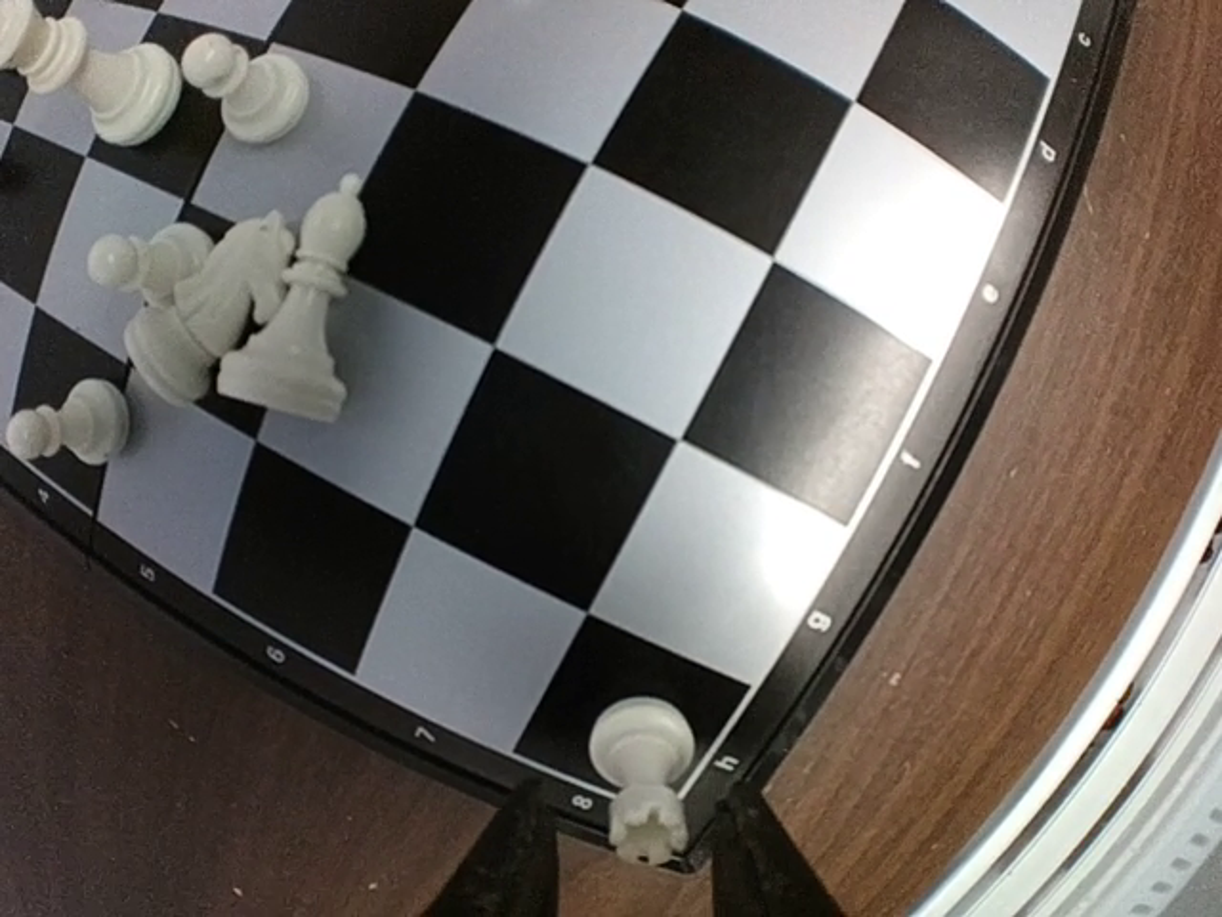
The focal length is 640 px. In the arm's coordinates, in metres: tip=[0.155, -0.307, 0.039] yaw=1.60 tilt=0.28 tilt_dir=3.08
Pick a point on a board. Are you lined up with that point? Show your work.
Board: pixel (676, 325)
Where the gripper would land: (635, 810)
Offset right in the image ≈ 0.006 m
Offset up in the image ≈ 0.075 m
Image right, in the arm's axes = (cos(yaw), sin(yaw)) = (cos(1.60), sin(1.60)) = (-0.029, 1.000)
Image up, in the arm's axes = (-sin(yaw), cos(yaw)) = (-1.000, -0.029)
Move = offset right × image right + offset up × image up = 0.006 × (-0.029, 1.000) + 0.075 × (-1.000, -0.029) = (-0.075, 0.004) m
New position = tip + move = (0.155, -0.307) + (-0.075, 0.004) = (0.080, -0.303) m
Distance to move = √((-0.075)² + 0.004²) = 0.075 m
Lined up (within 0.02 m)? 0.075 ≥ 0.02, so no
